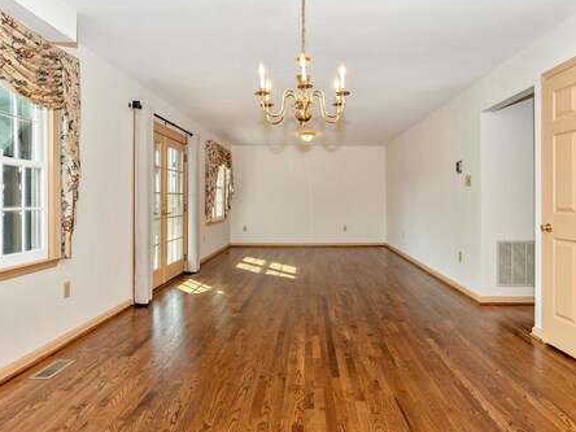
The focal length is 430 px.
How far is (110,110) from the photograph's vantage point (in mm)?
4314

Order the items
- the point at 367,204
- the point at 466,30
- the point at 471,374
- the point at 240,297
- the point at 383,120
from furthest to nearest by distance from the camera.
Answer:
the point at 367,204
the point at 383,120
the point at 240,297
the point at 466,30
the point at 471,374

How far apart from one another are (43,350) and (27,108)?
68.3 inches

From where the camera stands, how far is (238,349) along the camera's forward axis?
3278 mm

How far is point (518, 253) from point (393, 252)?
14.8 feet

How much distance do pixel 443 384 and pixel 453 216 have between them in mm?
3254

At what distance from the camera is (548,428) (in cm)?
202

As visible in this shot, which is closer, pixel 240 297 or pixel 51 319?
pixel 51 319

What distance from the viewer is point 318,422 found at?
7.12 feet

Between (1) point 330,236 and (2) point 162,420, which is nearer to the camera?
(2) point 162,420

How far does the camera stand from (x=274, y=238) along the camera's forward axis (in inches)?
406

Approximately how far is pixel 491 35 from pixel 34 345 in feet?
13.4

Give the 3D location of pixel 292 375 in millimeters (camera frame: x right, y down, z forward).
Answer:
(38, 1017, 2769)

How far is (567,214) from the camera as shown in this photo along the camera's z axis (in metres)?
2.98

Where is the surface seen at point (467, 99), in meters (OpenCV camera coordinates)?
(2.10, -1.36, 4.86)

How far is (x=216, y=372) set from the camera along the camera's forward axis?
2857 mm

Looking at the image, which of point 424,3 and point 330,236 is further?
point 330,236

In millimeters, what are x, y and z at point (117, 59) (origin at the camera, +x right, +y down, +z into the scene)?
(-1543, -1438, 4100)

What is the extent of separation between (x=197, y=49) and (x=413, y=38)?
5.95ft

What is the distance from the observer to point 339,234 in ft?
33.7

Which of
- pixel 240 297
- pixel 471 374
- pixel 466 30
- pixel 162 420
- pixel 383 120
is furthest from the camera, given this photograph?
pixel 383 120

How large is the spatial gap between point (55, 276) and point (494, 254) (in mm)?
4101

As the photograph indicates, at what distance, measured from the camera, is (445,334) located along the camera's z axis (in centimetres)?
352
